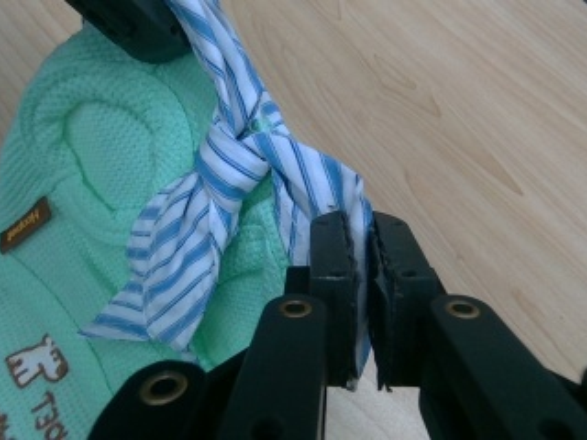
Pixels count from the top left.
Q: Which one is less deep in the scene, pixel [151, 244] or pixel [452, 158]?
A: Pixel [151, 244].
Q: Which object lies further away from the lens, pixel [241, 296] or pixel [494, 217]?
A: Pixel [494, 217].
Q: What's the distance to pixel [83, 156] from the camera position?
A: Around 5.4 inches.
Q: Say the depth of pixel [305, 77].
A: Around 10.0 inches.
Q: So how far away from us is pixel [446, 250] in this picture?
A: Around 8.5 inches.
